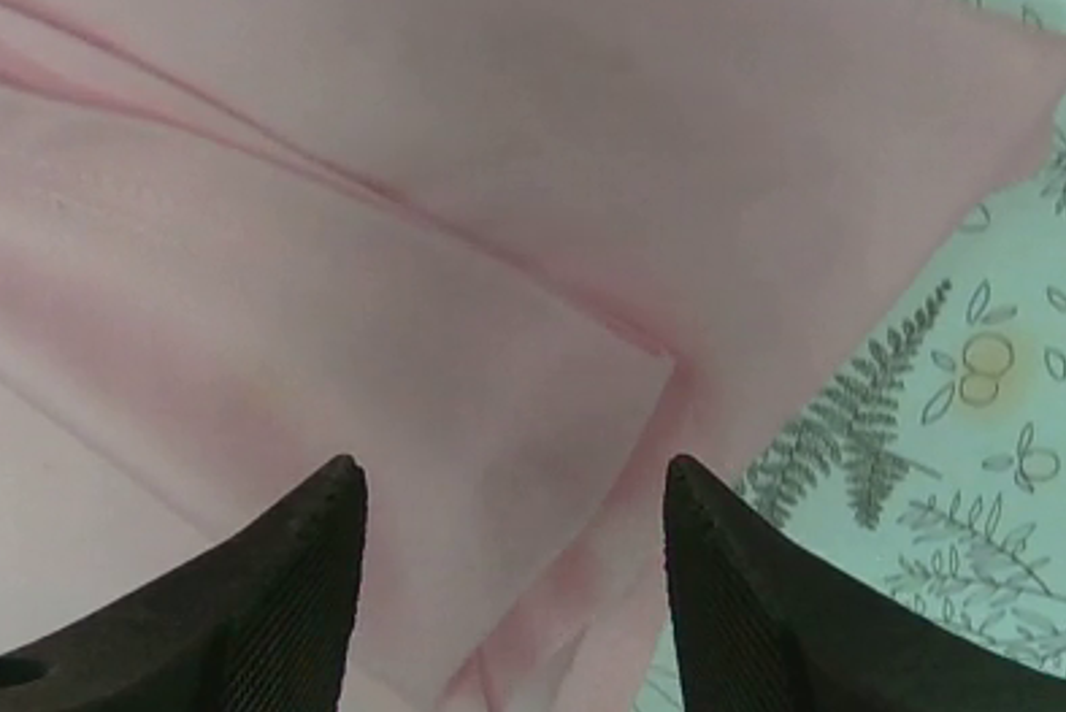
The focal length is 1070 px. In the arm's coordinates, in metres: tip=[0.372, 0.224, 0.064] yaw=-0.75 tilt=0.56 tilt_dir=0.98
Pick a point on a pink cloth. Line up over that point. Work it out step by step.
Pink cloth: pixel (715, 131)
Going straight down, the gripper lands at: (540, 369)
Offset right in the image ≈ 0.029 m
Offset up in the image ≈ 0.044 m
Image right, in the arm's axes = (cos(yaw), sin(yaw)) = (cos(-0.75), sin(-0.75)) = (0.732, -0.682)
Image up, in the arm's axes = (-sin(yaw), cos(yaw)) = (0.682, 0.732)
Move = offset right × image right + offset up × image up = 0.029 × (0.732, -0.682) + 0.044 × (0.682, 0.732) = (0.051, 0.012) m
New position = tip + move = (0.372, 0.224) + (0.051, 0.012) = (0.423, 0.236) m
Distance to move = √(0.051² + 0.012²) = 0.052 m
Lined up before the move (within 0.02 m)? 0.052 ≥ 0.02, so no
